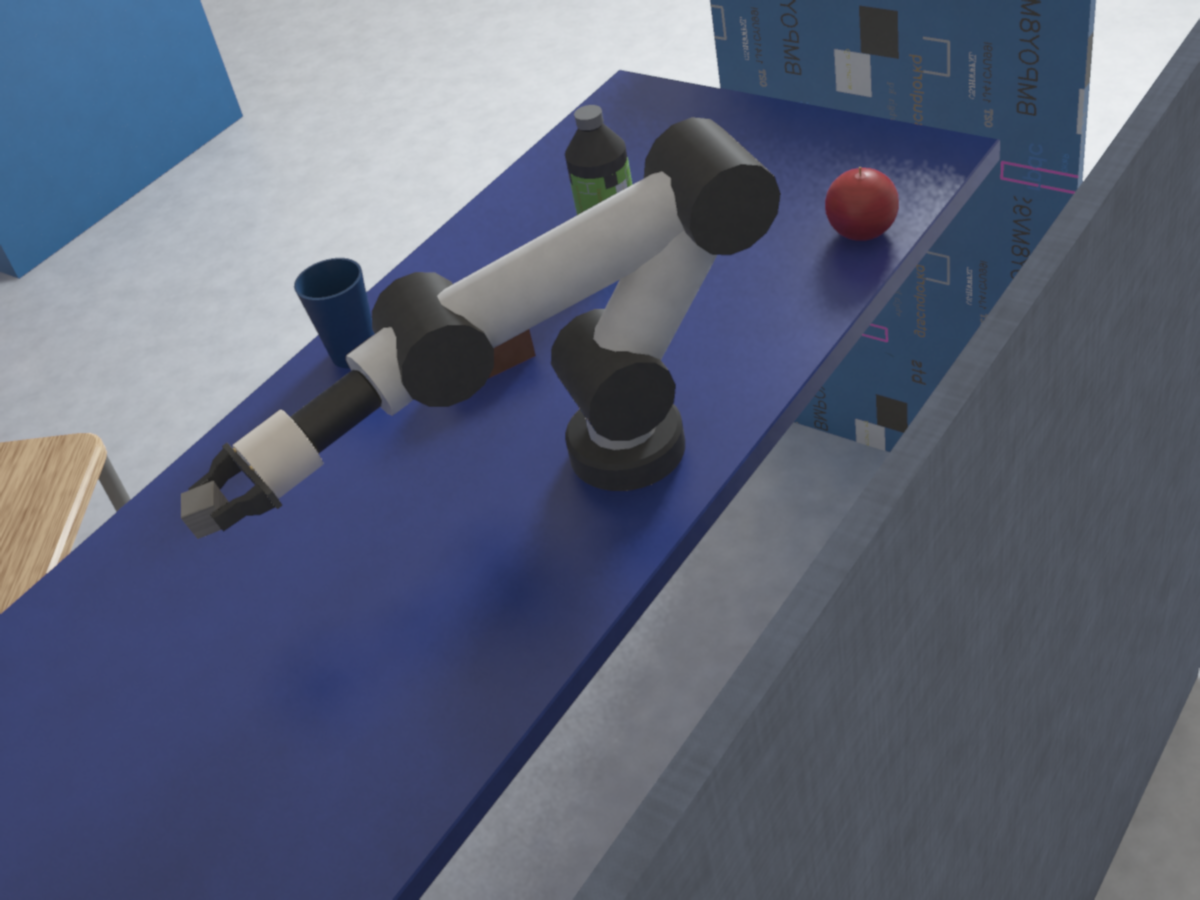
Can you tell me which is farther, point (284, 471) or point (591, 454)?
point (591, 454)

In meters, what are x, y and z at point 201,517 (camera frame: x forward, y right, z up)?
(1.208, -0.333, -0.056)

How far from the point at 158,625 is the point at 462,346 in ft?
1.26

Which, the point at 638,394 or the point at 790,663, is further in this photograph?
the point at 638,394

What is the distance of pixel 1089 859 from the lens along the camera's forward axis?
5.631ft

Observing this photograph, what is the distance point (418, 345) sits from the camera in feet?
4.02

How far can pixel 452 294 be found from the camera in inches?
49.41

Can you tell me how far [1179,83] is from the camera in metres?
1.03

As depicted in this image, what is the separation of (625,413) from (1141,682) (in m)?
0.76

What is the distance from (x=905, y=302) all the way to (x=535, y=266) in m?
1.16

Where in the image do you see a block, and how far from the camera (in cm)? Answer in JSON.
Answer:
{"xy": [201, 509], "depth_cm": 120.3}

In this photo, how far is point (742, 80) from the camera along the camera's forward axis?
2159 mm

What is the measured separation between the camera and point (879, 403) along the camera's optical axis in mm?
2439

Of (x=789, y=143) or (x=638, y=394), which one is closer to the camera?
(x=638, y=394)

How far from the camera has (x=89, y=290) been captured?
330.1 centimetres

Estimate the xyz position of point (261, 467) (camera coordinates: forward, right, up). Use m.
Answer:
(1.209, -0.283, -0.015)

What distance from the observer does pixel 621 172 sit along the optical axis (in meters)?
1.58

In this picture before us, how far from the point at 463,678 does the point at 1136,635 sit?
75.5cm
